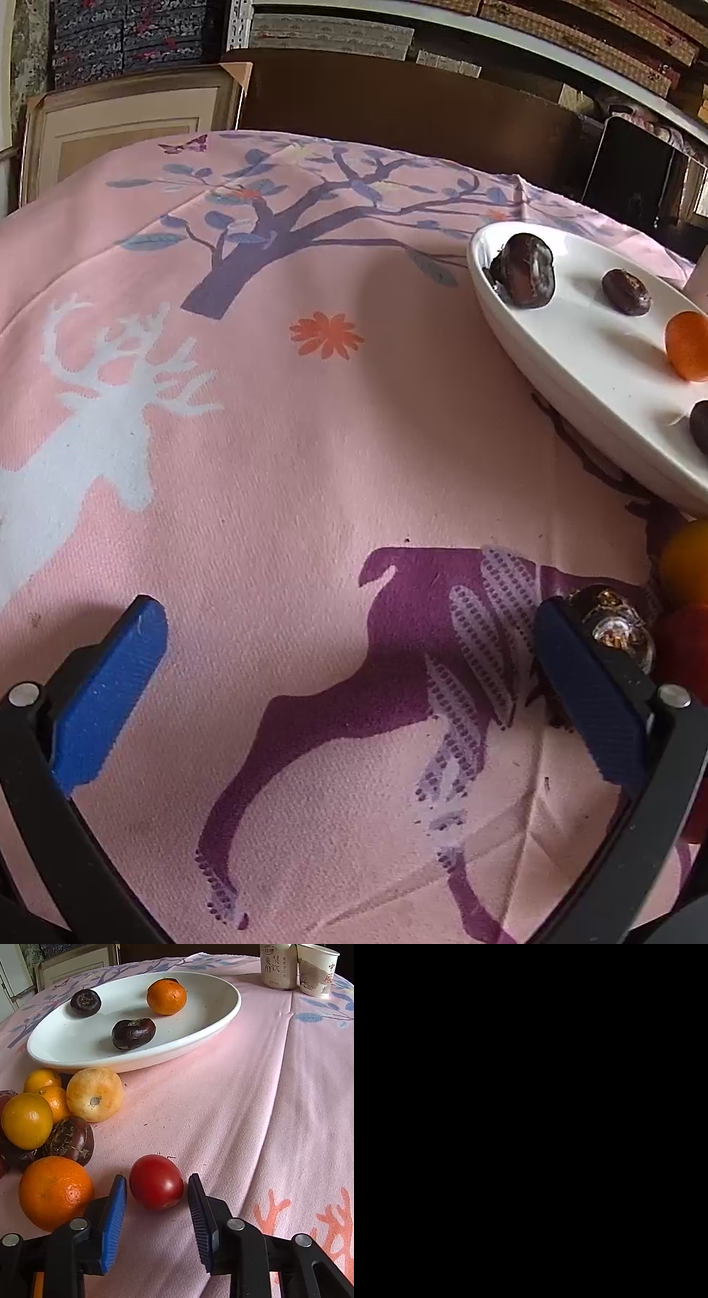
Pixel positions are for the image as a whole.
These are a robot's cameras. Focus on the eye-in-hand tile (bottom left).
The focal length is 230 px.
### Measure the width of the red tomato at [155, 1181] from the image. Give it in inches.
It measures about 1.1in.

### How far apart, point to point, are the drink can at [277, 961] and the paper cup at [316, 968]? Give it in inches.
About 2.5in.

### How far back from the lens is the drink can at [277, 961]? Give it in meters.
Depth: 0.254m.

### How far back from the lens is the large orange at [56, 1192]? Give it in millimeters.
It's about 104mm away.

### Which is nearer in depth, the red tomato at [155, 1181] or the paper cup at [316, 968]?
The red tomato sits closer.

